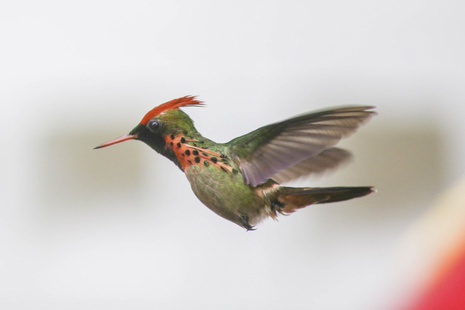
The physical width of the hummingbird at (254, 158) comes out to 1.0 inches.
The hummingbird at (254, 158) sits 8.4 inches from the camera.
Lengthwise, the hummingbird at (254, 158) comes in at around 2.7 inches.
